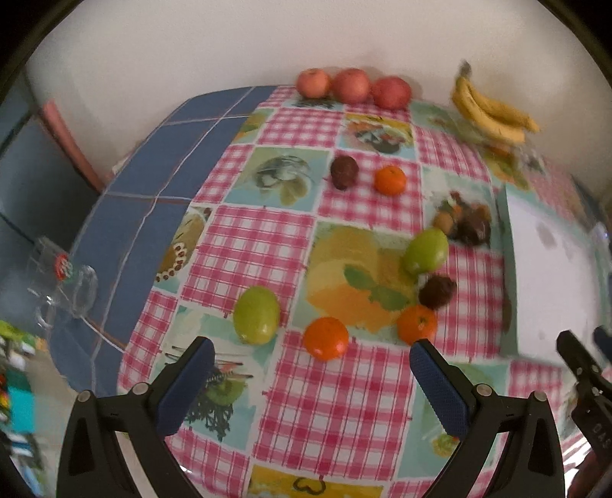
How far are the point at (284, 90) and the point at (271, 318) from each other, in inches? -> 19.4 inches
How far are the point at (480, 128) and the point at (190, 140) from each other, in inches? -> 20.0 inches
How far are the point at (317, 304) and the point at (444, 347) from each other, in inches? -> 5.1 inches
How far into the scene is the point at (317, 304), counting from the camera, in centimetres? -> 21.3 centimetres
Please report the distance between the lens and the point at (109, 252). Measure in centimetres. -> 26.0 centimetres
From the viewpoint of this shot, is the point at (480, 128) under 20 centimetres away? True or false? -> False
